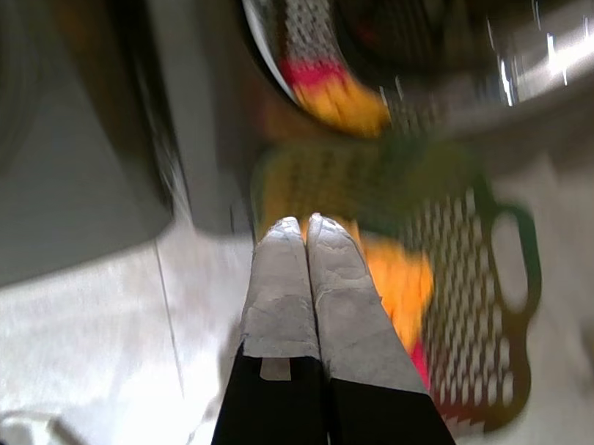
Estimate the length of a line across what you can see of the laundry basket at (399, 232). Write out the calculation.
Real span ≈ 35.4 cm
Opposite edges: (311, 142), (528, 362)
Span in the image = sqrt((528 - 311)^2 + (362 - 142)^2) = 309 px
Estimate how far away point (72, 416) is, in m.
0.743
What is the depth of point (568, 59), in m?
0.535
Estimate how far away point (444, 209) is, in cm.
66.5
